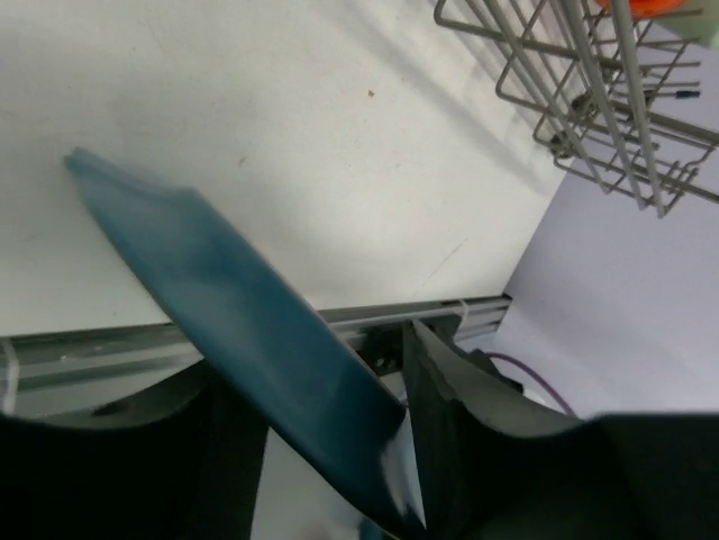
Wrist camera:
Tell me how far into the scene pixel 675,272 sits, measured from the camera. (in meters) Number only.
0.61
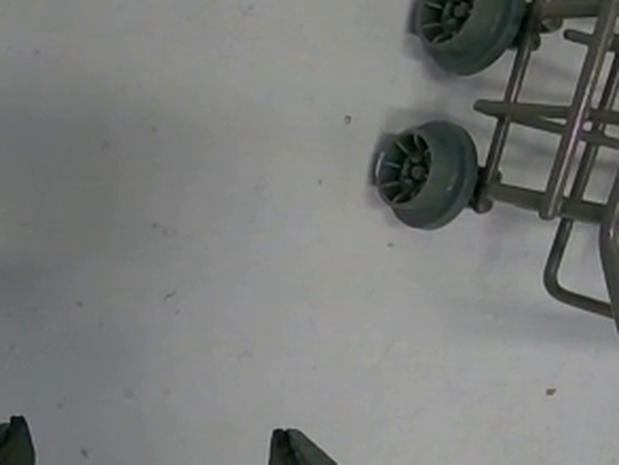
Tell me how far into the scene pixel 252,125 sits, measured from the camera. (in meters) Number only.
0.27
